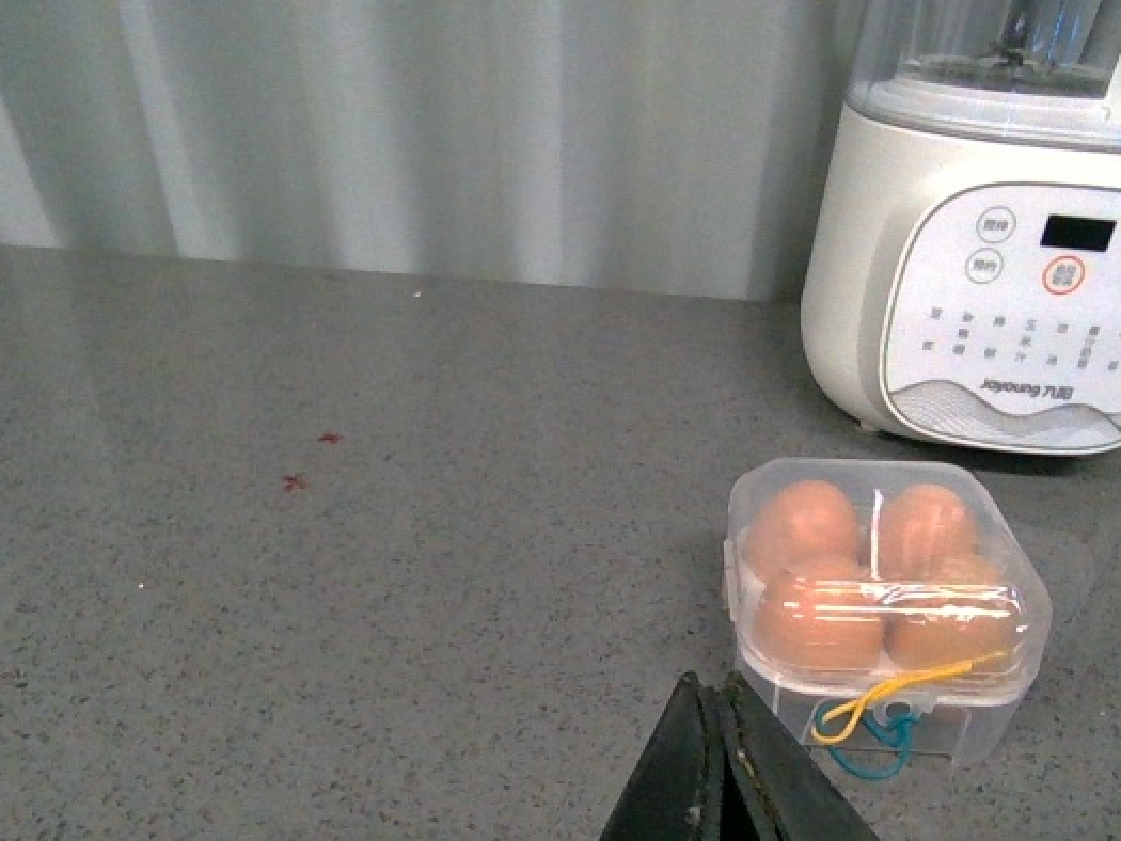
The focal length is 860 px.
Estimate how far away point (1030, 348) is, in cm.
41.0
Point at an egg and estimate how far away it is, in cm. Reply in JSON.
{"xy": [801, 524], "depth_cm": 30.2}
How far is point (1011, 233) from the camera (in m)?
0.385
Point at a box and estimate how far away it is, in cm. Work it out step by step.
Location: (887, 596)
Opposite edges: (731, 612), (1049, 612)
Apparent size = 1049 - 731 = 318 px
Real size ≈ 9.8 cm
Distance = focal length · real size / apparent size = 860 · 9.8 / 318 = 26.5 cm
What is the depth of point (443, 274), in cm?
70.7
